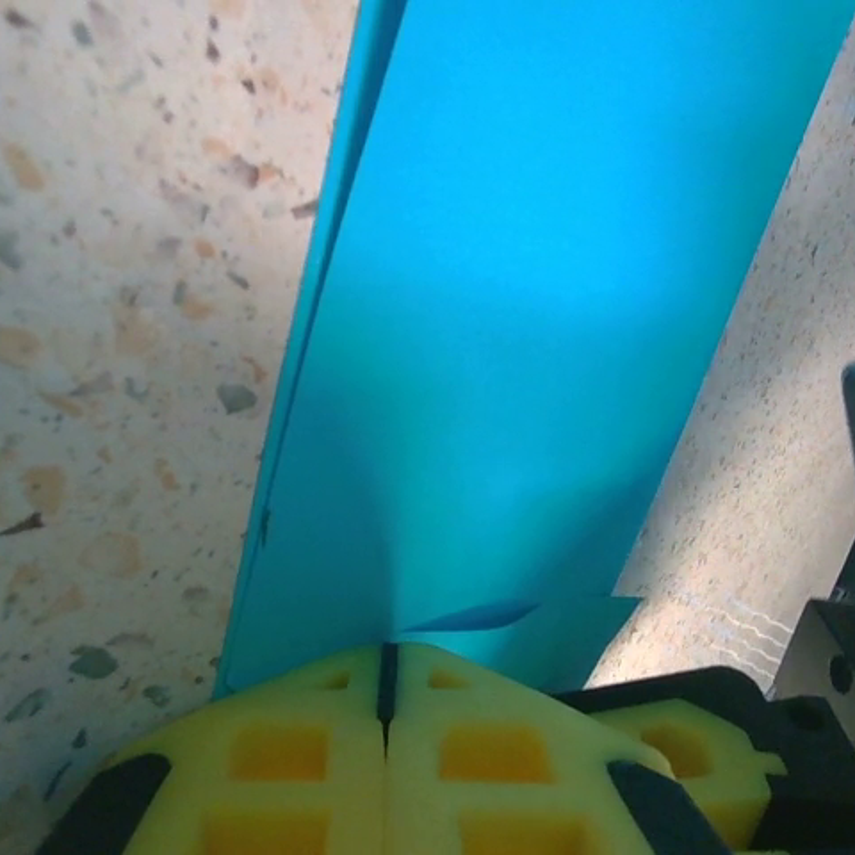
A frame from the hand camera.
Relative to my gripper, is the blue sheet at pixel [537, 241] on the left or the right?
right
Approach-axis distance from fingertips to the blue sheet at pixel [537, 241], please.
18 millimetres
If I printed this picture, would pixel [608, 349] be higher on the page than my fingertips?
yes
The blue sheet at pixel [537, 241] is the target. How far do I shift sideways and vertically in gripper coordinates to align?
right: 18 millimetres, up: 55 millimetres
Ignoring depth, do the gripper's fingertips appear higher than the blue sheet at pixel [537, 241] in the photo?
no
